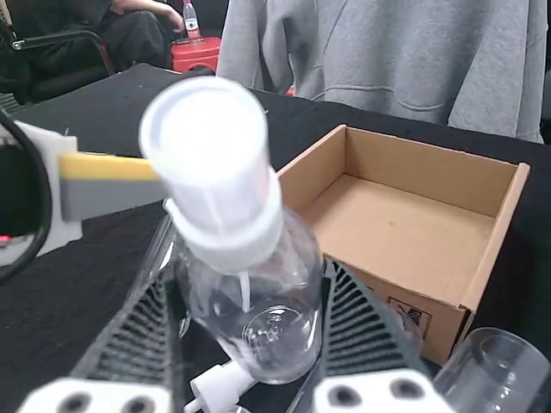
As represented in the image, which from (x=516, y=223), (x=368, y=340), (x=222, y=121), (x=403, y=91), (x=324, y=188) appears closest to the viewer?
(x=222, y=121)

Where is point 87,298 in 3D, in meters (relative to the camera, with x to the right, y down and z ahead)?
(-0.135, 0.071, 0.289)

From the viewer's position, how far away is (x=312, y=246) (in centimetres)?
11.8

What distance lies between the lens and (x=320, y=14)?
670 millimetres

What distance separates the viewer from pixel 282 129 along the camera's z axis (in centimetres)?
48.5

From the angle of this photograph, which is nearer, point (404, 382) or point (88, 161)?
point (404, 382)

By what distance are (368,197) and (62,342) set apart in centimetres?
26.5

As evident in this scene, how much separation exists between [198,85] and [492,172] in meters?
0.301

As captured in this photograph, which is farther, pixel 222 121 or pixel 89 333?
pixel 89 333

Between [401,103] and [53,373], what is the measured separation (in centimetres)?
59.7

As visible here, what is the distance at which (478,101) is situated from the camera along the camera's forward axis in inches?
21.89

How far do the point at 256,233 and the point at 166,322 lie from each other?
0.034 metres

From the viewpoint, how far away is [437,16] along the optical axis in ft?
1.791

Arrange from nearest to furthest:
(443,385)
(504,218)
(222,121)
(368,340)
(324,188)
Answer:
(222,121), (368,340), (443,385), (504,218), (324,188)

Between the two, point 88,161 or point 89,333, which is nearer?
point 88,161

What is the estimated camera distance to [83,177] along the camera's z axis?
0.475ft

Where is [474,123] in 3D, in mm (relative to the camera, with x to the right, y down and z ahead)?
(296, -115, 569)

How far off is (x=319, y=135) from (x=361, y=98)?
0.256 metres

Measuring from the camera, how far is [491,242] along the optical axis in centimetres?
22.7

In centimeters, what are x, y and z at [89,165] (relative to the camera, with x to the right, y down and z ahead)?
(-6.7, -1.4, 14.6)

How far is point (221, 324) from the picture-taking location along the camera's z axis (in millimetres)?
113

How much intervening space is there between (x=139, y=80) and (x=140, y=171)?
0.578m

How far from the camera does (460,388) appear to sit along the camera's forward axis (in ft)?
0.675
